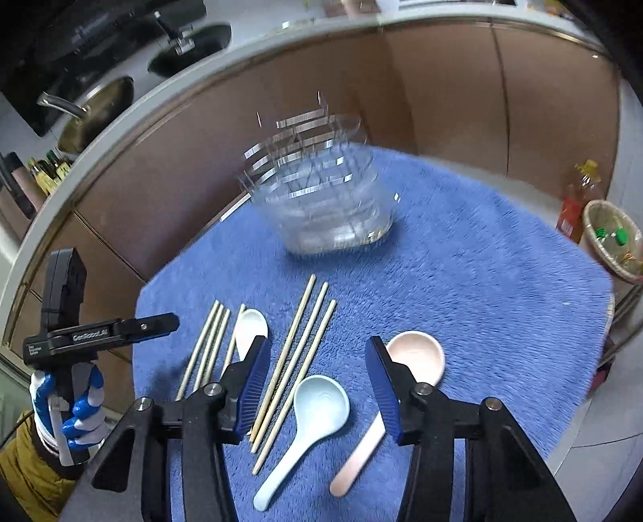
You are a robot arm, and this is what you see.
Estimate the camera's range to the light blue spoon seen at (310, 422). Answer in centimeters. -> 18.6 cm.
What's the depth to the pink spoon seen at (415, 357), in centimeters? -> 18.4 cm.
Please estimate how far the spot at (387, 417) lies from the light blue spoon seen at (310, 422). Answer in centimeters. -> 13.6 cm.
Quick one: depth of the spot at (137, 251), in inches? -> 19.6 in.
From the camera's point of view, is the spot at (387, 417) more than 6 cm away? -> Yes.
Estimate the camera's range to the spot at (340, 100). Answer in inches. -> 25.7 in.
